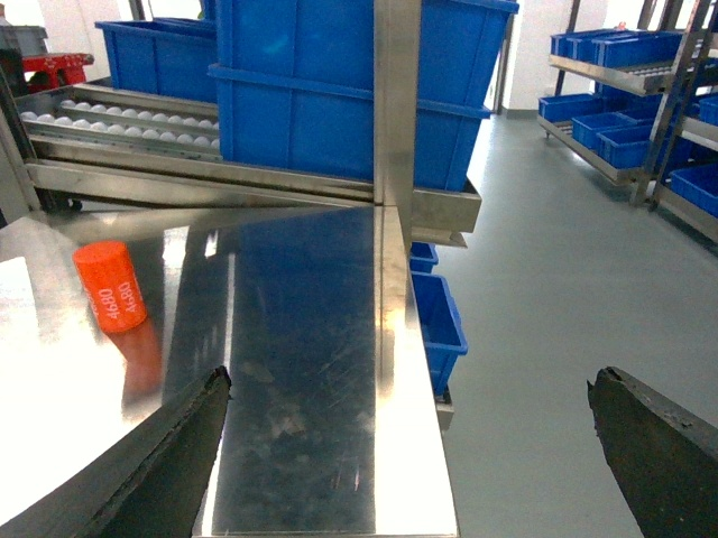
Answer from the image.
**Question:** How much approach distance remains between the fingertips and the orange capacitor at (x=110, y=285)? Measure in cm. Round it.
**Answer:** About 29 centimeters

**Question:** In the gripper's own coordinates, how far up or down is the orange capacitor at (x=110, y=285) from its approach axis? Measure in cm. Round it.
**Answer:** Down: 15 centimeters

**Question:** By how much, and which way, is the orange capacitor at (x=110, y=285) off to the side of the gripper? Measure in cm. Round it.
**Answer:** Left: 26 centimeters

